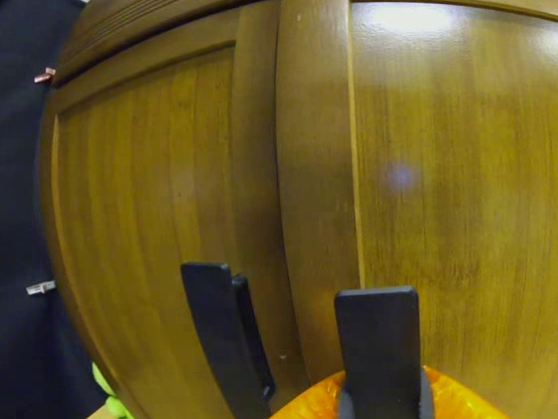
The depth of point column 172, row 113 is 19.5 cm.
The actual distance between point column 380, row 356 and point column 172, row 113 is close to 19.4 cm.
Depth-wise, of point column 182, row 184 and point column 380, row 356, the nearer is point column 380, row 356.
